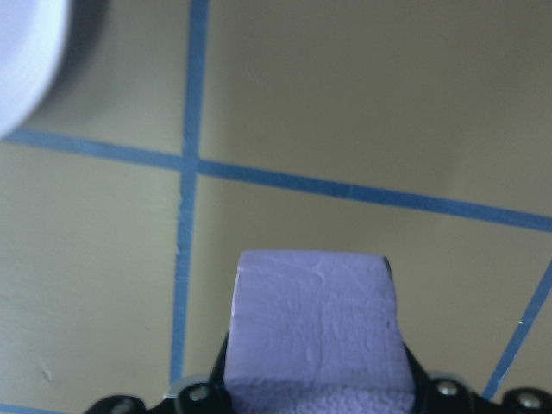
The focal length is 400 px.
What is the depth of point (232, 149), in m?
0.23
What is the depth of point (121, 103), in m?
0.22
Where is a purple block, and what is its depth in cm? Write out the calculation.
Position in the image: (315, 341)
Edges: (230, 332), (399, 332)
Apparent size = 399 - 230 = 169 px
Real size ~ 5.2 cm
Distance = focal length * real size / apparent size = 400 * 5.2 / 169 = 12.3 cm
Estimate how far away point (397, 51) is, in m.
0.21
